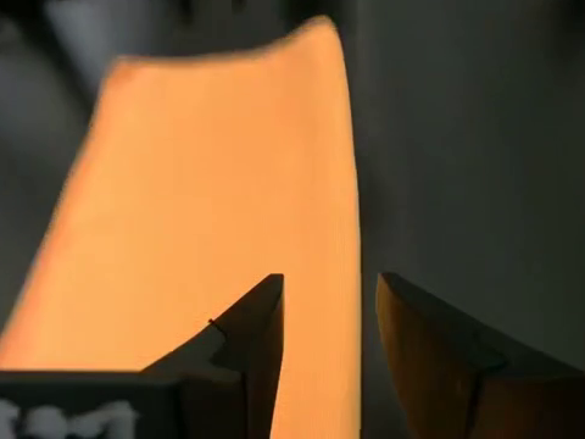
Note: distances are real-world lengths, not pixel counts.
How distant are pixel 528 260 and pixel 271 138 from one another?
165 millimetres

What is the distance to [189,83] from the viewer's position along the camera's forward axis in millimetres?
307

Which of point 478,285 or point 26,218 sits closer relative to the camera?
point 478,285

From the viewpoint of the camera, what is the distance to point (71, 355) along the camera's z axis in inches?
8.11

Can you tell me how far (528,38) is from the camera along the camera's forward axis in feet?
0.886

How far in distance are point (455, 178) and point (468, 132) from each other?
3.6cm

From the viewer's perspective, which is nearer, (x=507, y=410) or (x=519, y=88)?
(x=507, y=410)

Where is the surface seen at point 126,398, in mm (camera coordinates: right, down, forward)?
(-15, 16, 35)

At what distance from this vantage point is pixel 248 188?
0.244 metres

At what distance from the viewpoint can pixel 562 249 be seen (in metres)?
0.190

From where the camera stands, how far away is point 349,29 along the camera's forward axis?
314mm

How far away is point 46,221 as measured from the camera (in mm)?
268

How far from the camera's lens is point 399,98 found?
264 mm

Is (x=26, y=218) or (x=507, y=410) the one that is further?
(x=26, y=218)

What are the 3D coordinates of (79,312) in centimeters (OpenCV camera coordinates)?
(-12.0, 5.2, 22.0)

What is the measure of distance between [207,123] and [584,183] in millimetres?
232

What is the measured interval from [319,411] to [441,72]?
0.228 metres

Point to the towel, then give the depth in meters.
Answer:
[206, 207], 0.242 meters
